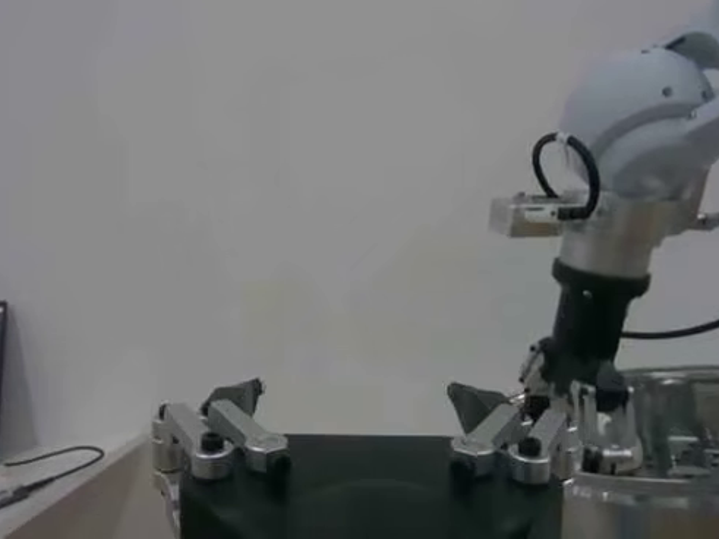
Measured from the camera, pixel [374, 306] is 74.8 cm away.
Measured from the camera, pixel [161, 255] is 78.2 cm away.
Measured from the camera, pixel [586, 150] is 33.3 cm away.
Measured from the camera, pixel [664, 104] is 30.4 cm away.
Measured from the camera, pixel [133, 223] is 79.0 cm away.
Measured from the camera, pixel [281, 358] is 75.5 cm away.
